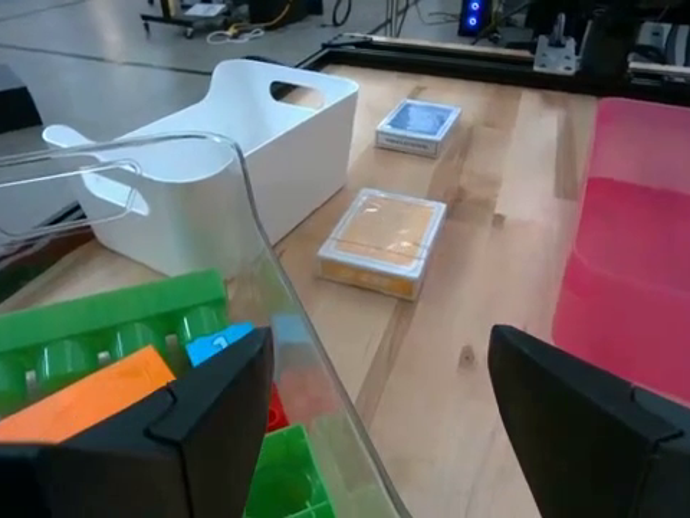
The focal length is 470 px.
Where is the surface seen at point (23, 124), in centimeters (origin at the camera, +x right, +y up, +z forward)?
(-175.6, 73.4, 251.7)

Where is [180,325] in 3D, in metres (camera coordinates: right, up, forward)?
(-0.082, -0.033, 0.230)

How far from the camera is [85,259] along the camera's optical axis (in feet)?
1.046

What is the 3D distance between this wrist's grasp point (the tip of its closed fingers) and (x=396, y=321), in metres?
0.171

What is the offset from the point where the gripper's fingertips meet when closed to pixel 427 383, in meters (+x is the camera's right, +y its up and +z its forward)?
(0.034, -0.045, 0.135)

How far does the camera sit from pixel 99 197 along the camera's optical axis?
28.5 centimetres

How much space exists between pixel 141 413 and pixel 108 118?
294.3 centimetres

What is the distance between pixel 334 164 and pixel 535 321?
19.1 cm

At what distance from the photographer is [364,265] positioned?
28.8 cm

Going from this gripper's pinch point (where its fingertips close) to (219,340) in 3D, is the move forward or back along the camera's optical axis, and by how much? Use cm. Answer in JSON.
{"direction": "forward", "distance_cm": 10.7}

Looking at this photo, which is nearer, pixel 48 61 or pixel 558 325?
pixel 558 325

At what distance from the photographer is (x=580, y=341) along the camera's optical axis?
242 millimetres

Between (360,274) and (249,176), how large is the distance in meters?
0.089

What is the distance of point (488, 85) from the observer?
0.605 m

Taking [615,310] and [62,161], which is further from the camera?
[62,161]

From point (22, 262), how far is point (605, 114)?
0.458 meters

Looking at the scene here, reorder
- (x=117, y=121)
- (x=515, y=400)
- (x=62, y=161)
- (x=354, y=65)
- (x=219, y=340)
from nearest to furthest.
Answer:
(x=515, y=400)
(x=219, y=340)
(x=62, y=161)
(x=354, y=65)
(x=117, y=121)

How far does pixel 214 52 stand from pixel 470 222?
12.020ft

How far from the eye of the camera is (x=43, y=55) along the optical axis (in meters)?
3.516

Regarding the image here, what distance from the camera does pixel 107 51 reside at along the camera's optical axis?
3.548 meters

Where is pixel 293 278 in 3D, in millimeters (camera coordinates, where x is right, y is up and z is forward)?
(-34, -13, 308)

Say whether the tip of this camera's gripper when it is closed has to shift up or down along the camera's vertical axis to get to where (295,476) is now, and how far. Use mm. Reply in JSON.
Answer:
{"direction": "down", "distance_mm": 62}

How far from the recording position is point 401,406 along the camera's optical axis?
0.765ft

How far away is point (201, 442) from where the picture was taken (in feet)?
0.212

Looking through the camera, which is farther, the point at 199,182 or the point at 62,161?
the point at 62,161

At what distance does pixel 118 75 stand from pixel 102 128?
92.2 centimetres

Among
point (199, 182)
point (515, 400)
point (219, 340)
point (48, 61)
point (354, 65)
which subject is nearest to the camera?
point (515, 400)
